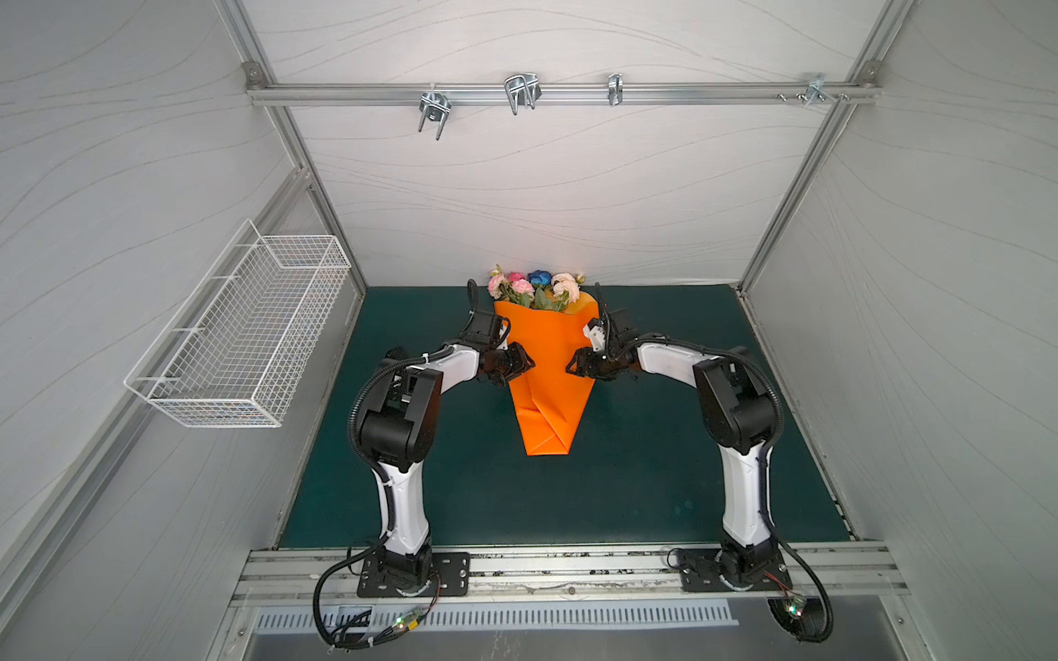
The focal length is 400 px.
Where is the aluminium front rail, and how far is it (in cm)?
(266, 575), 76.3 cm
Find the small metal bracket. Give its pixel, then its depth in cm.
(614, 92), 80.1 cm
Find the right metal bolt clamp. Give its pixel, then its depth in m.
(815, 88), 0.784 m
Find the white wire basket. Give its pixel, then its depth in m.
(239, 351), 0.696 m
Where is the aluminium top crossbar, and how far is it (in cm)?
(260, 95), 79.1 cm
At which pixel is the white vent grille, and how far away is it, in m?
(407, 619), 0.694 m
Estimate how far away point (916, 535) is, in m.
0.725
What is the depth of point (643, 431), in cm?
93.2
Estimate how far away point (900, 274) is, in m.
0.737
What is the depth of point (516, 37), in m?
0.769
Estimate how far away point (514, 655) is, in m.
0.677
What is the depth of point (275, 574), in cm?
76.6
